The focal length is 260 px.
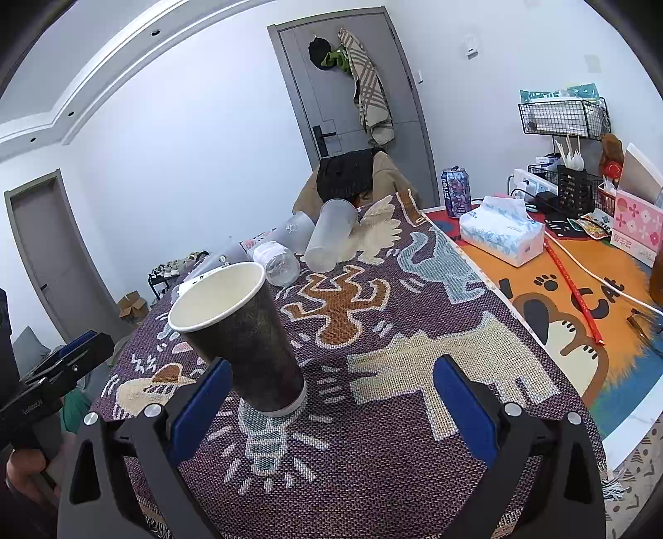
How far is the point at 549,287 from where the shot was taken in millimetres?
261

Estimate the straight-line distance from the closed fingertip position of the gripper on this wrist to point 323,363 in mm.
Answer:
152

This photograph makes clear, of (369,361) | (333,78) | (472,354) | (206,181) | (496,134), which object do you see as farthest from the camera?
(206,181)

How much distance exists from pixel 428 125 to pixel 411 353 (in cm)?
183.5

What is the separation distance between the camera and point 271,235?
547 millimetres

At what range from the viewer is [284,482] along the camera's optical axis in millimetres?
163

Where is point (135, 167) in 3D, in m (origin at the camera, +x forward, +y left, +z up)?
(1.567, 1.721, 1.027)

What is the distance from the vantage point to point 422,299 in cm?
32.1

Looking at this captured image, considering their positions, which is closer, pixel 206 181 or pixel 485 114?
pixel 485 114

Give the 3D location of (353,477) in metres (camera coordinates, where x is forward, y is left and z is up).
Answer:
(0.158, -0.017, -0.152)

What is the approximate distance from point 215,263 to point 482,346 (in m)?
0.528

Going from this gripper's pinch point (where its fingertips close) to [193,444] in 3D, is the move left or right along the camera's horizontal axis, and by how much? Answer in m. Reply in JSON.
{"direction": "left", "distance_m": 0.046}

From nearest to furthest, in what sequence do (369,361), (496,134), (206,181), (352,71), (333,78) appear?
(369,361)
(496,134)
(352,71)
(333,78)
(206,181)

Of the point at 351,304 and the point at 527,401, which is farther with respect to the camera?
the point at 351,304

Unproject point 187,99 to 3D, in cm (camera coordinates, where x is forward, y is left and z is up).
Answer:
(135.0, 112.1, 143.9)

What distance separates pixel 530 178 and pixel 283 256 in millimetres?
678

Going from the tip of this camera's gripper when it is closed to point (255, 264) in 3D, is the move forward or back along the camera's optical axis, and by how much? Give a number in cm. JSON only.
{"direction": "forward", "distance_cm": 7.3}

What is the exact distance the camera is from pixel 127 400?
0.906 ft

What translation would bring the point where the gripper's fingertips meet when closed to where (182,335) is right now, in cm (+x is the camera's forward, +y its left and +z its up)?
(2.7, 10.6, 0.0)

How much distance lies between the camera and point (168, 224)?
185.9 centimetres

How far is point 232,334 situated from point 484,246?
0.404 meters

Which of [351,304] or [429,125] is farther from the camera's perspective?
[429,125]

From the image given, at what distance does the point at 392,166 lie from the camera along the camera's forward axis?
0.914m

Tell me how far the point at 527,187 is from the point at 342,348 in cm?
63.5

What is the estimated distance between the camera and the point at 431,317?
28.8 cm

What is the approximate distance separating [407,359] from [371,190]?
895 mm

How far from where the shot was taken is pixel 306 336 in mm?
326
